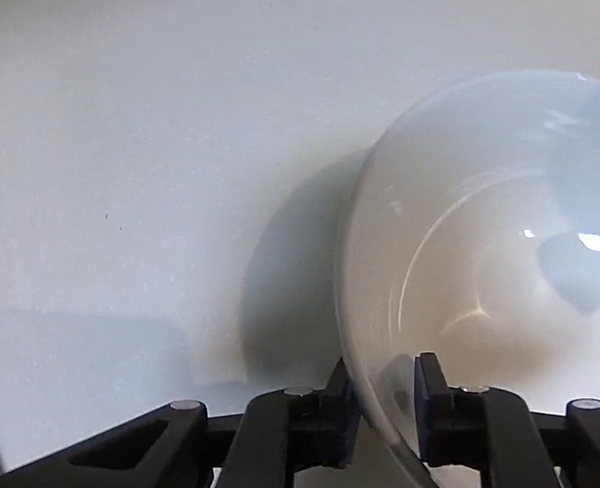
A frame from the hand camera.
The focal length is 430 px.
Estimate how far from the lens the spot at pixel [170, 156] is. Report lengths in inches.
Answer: 6.6 inches or so.
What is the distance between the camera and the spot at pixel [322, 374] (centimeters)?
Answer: The depth is 13.0 centimeters.
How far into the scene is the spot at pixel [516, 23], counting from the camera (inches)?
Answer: 7.9 inches, roughly.
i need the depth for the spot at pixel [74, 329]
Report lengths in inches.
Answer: Roughly 5.4 inches.
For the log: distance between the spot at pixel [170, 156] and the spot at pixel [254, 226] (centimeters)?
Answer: 4.7 centimeters
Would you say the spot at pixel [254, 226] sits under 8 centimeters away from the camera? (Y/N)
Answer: N
